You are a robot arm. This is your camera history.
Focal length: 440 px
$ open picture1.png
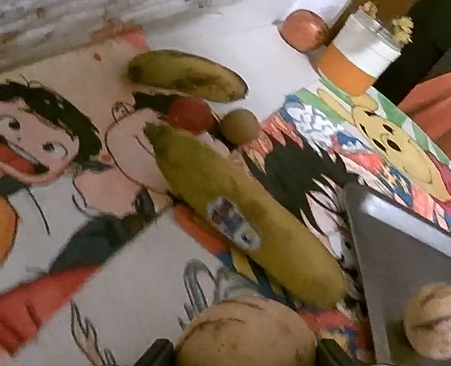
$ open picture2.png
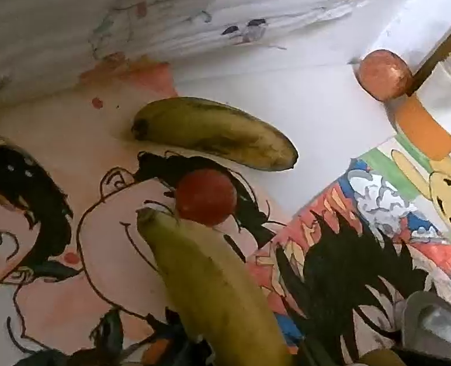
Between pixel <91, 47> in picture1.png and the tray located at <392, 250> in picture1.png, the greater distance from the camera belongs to the tray located at <392, 250> in picture1.png.
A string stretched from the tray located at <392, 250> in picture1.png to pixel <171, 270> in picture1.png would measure 0.21 meters.
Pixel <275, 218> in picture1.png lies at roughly 0.23 meters from the camera.
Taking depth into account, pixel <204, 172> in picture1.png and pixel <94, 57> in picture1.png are 0.13 meters apart.
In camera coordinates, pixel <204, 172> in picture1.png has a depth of 0.23 meters.
